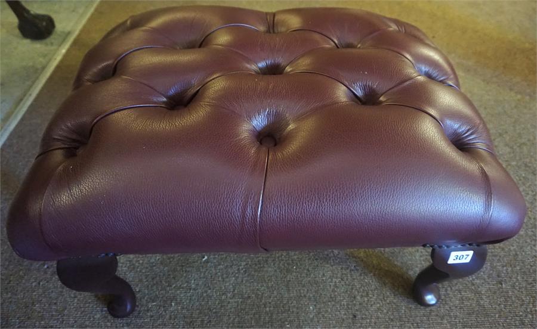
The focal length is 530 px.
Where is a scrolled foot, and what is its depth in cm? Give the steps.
Position in the image: (98, 281)
Edge pixels: (62, 259), (135, 304)
Size in pixels = sqrt((135 - 62)^2 + (304 - 259)^2) = 86 px
Physical size ≈ 10.9 cm
Depth = focal length * physical size / size in pixels = 530 * 10.9 / 86 = 67.2 cm
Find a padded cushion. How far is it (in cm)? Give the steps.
Position in the image: (262, 142)
Edge pixels: (40, 149), (487, 135)
Size in pixels = sqrt((487 - 40)^2 + (149 - 135)^2) = 447 px
Physical size ≈ 51.8 cm
Depth = focal length * physical size / size in pixels = 530 * 51.8 / 447 = 61.4 cm
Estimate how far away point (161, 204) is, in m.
0.582
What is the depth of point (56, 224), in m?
0.586
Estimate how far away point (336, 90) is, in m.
0.673
